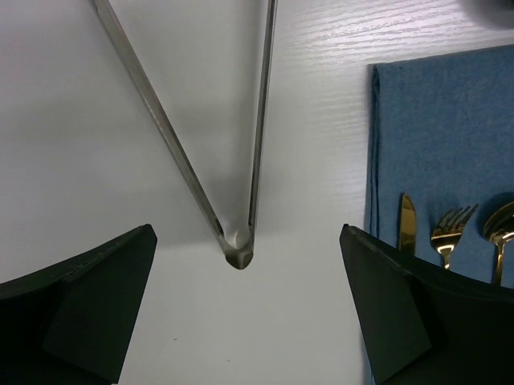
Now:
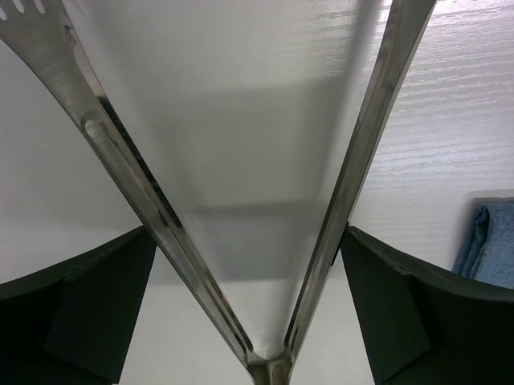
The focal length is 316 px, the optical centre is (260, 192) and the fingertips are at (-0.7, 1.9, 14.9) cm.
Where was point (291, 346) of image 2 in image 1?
[253, 223]
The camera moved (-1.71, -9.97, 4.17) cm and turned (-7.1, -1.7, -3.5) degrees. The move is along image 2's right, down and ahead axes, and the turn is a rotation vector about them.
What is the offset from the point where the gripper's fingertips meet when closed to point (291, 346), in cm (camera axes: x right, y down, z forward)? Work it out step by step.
Same point in image 1: (253, 223)
Lens distortion: small
With the camera's turn undone = (253, 223) rotated by (7.1, 1.7, 3.5) degrees = (262, 184)
Disparity in y = 184 - 346 = -162 px
Pixels from centre = 184 - 192 = -8 px
Depth = (focal length * move down - pixels from centre * move ahead) / disparity = (316 * (-9.97) - (-8) * 4.17) / (-162) = (-3150.52 - (-33.36)) / (-162) = -3117.16 / (-162) = 19.2 cm
Right of the camera = (x - centre x) * depth / focal length = (291 - 260) * 19.2 / 316 = 1.9 cm
Down from the camera = (y - centre y) * depth / focal length = (346 - 192) * 19.2 / 316 = 9.4 cm
From the fingertips = (right, down, depth) - fingertips = (1.9, 9.4, 19.2) - (-0.7, 1.9, 14.9) = (2.6, 7.5, 4.3) cm
Between the fingers? no
